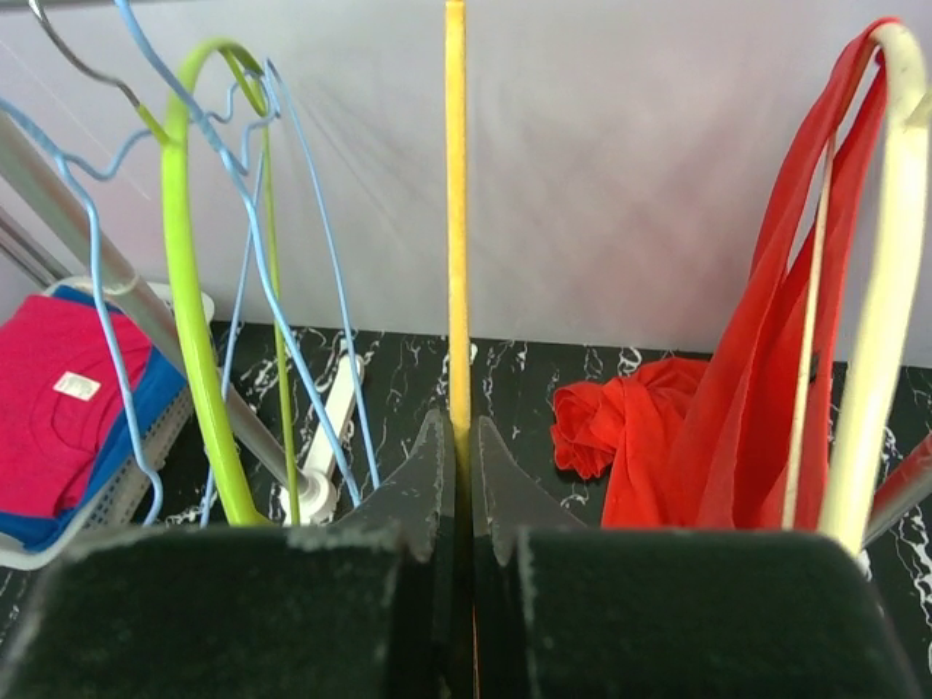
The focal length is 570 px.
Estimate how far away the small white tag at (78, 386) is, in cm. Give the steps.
True size ≈ 4.7 cm
Opposite edges: (58, 379), (95, 393)
Size in the image = √((95 - 58)² + (393 - 379)²) = 40 px
Depth = focal length × true size / size in the image = 570 × 4.7 / 40 = 67.0 cm
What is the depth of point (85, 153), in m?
0.584
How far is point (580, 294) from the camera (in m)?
0.653
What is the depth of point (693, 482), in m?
0.502
